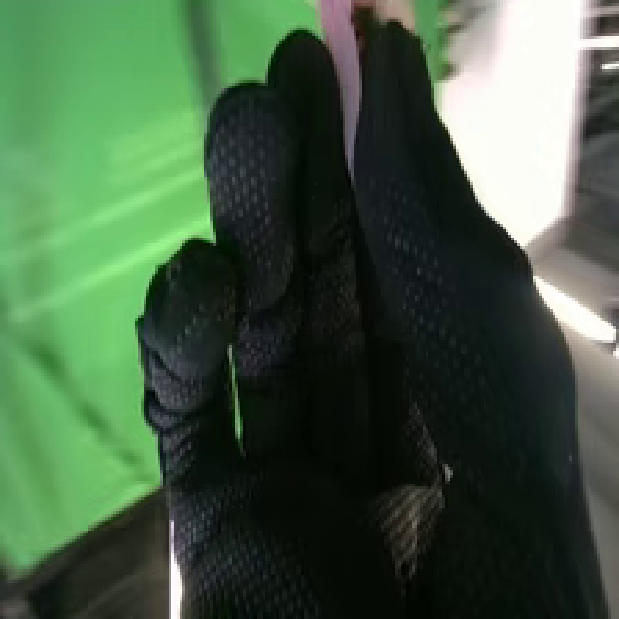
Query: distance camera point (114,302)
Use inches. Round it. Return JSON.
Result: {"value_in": 42}
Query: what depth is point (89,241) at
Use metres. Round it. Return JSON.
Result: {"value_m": 1.01}
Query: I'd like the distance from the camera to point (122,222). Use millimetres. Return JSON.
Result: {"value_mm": 1023}
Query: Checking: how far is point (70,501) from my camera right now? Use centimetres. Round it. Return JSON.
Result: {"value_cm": 114}
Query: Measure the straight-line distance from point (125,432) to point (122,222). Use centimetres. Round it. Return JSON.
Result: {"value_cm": 46}
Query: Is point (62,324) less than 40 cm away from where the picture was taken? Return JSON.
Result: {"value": false}
